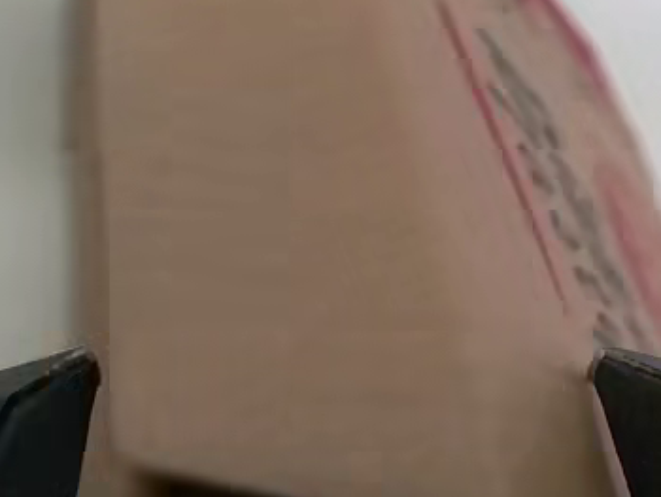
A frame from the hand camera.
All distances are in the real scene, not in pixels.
**How long would a straight line from pixel (254,144) to pixel (329,429) be? No need to be exact. Reply in plain English.**
4 centimetres or so.

**Could you check which is nearer to the camera, pixel (452,377) or pixel (618,284)? Reply in plain English.**
The nearer one is pixel (452,377).

**Please estimate how far pixel (255,295) lies from pixel (348,146). No need to be exact. Reply in plain English.**
About 3 centimetres, straight-line.

**I'd like to know which is nearer the camera: pixel (282,161) or pixel (329,429). Reply in plain English.**
It looks like pixel (329,429) is nearer.

**Find the real distance, not the image one, between pixel (618,284) and pixel (452,377). No need to be exact. Reply in plain English.**
About 8 centimetres, straight-line.

**Estimate the distance from the camera to pixel (255,295). No need to be exact. Reply in plain English.**
9 centimetres.

